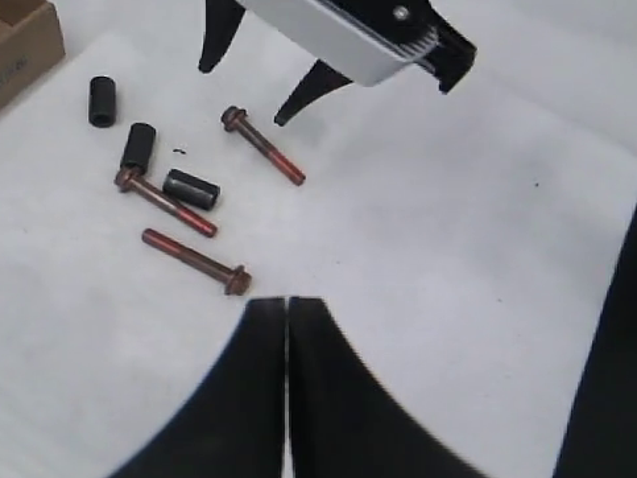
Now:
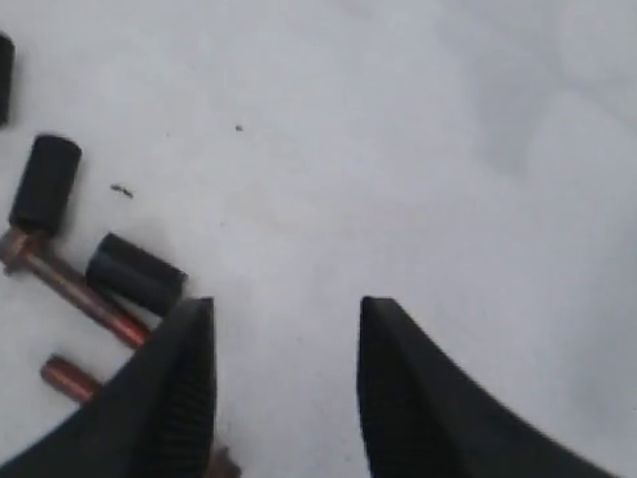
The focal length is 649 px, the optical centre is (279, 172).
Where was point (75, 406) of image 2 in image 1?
[161, 252]
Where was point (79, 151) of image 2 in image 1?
[155, 131]
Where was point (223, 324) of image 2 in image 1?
[241, 215]
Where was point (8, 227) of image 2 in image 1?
[120, 169]
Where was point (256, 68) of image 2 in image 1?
[252, 82]
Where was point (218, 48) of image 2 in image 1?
[228, 73]
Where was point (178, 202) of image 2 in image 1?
[211, 155]
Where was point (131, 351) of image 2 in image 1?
[191, 228]
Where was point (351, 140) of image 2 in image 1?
[314, 116]
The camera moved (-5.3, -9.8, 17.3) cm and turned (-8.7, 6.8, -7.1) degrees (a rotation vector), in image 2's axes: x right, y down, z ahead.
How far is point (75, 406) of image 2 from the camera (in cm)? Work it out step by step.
Match in image 1: (161, 252)
Lens distortion: small
With the camera's turn undone = (161, 252) rotated by (8.7, -6.8, 7.1) degrees = (77, 134)
Shift in y = 134 - 406 = -272 px
Pixels from centre = 134 - 172 = -38 px
Depth = (focal length · move down - pixels from centre · move ahead) / shift = (649 · (-9.8) - (-38) · 17.3) / (-272) = (-6360.2 - (-657.4)) / (-272) = -5702.8 / (-272) = 21.0 cm
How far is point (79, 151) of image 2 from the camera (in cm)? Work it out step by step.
Match in image 1: (155, 131)
Lens distortion: small
With the camera's turn undone = (155, 131) rotated by (8.7, -6.8, 7.1) degrees = (82, 7)
Shift in y = 7 - 151 = -144 px
Pixels from centre = 7 - 172 = -165 px
Depth = (focal length · move down - pixels from centre · move ahead) / shift = (649 · (-9.8) - (-165) · 17.3) / (-144) = (-6360.2 - (-2854.5)) / (-144) = -3505.7 / (-144) = 24.3 cm
